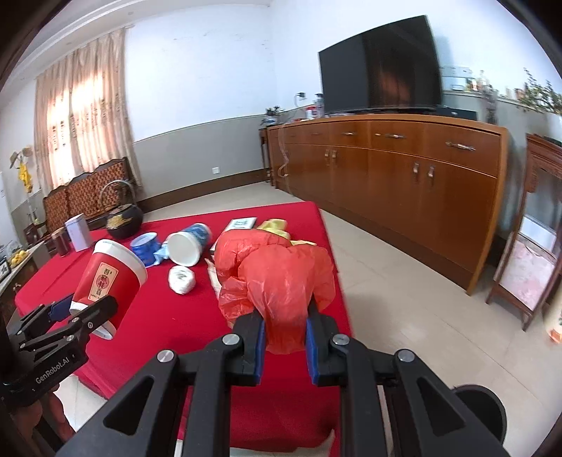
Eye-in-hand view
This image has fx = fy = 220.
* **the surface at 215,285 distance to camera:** 30.6 cm
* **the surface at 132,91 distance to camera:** 173.3 cm
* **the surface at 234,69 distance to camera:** 215.2 cm
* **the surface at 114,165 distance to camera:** 193.2 cm
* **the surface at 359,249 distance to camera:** 122.4 cm
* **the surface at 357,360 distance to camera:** 6.6 cm
